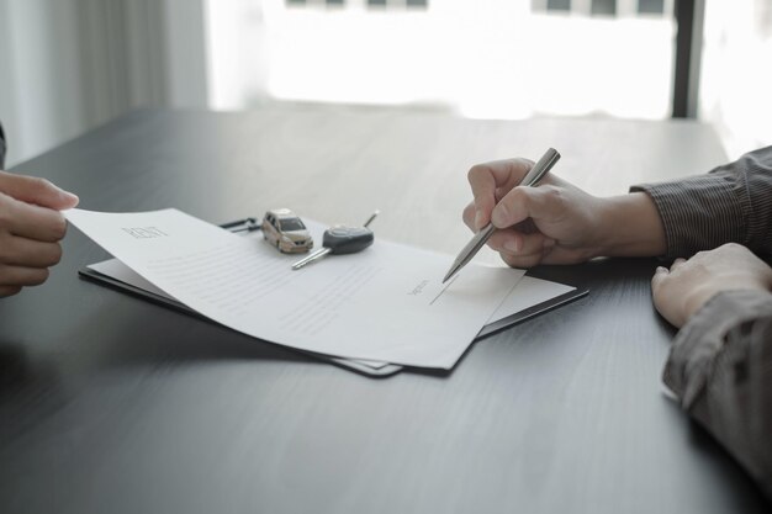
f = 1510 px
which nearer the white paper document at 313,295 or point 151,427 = point 151,427
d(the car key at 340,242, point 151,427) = 30 cm
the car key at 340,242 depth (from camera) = 118 cm
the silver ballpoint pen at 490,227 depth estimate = 115 cm
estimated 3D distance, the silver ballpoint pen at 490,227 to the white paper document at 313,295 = 15 cm
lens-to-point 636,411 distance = 94 cm
